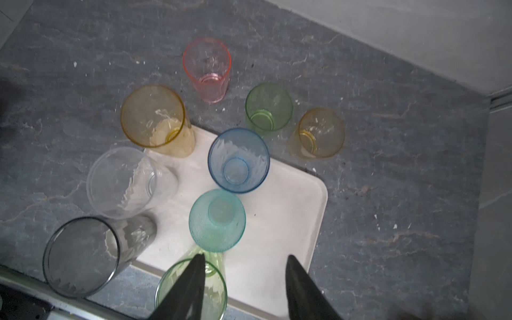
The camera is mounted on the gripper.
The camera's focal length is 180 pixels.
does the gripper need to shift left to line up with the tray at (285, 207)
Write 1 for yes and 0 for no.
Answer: 0
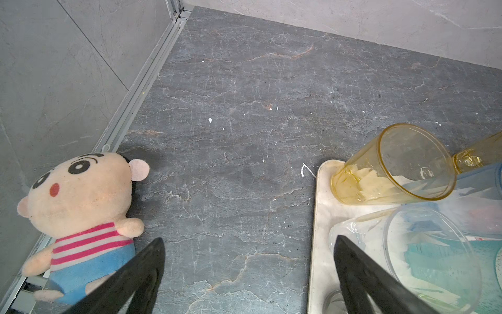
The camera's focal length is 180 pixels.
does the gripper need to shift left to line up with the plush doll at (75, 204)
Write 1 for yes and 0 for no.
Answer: 1
